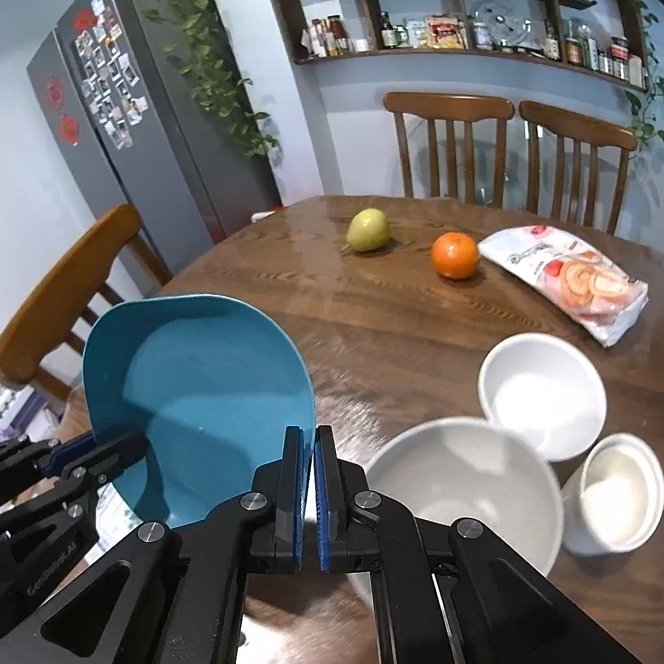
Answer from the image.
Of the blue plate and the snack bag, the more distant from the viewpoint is the snack bag.
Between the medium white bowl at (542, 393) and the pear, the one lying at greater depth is the pear.
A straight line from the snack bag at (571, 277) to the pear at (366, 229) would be 0.26 meters long.
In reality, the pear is 0.06 meters wide.
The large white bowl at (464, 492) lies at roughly 0.21 meters from the camera.
